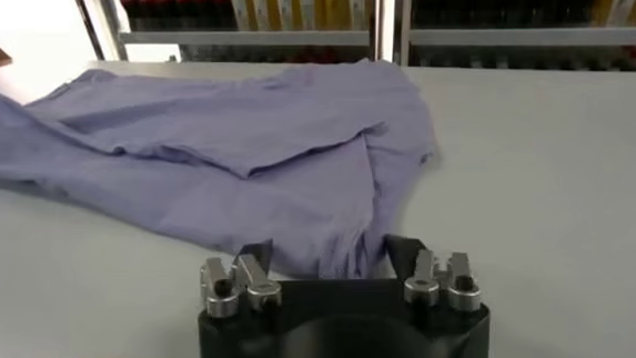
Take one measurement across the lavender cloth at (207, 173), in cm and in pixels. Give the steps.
Physical size ≈ 37.9 cm
Opposite edges: (11, 180), (419, 167)
Size in the image = √((419 − 11)² + (180 − 167)²) = 408 px
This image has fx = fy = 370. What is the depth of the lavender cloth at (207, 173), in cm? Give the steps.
Depth = focal length × physical size / size in the image = 370 × 37.9 / 408 = 34.4 cm
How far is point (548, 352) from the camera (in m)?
0.177
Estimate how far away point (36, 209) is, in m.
0.307
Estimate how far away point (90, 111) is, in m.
0.452
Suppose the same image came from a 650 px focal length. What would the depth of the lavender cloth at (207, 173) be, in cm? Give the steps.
Depth = focal length × physical size / size in the image = 650 × 37.9 / 408 = 60.4 cm
